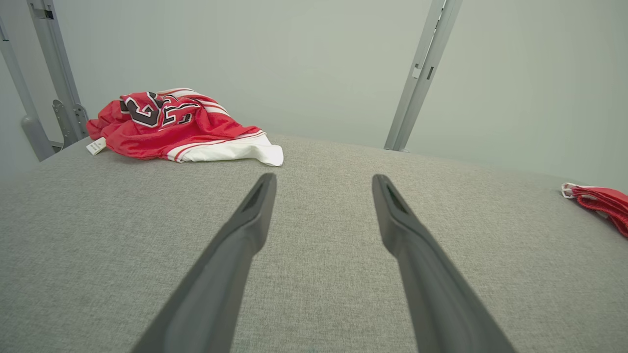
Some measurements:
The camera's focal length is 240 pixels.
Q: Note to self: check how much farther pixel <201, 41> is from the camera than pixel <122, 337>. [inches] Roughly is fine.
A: 19 inches
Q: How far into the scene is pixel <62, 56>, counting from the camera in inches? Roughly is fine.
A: 25 inches
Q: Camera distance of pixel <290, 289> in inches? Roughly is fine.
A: 8 inches
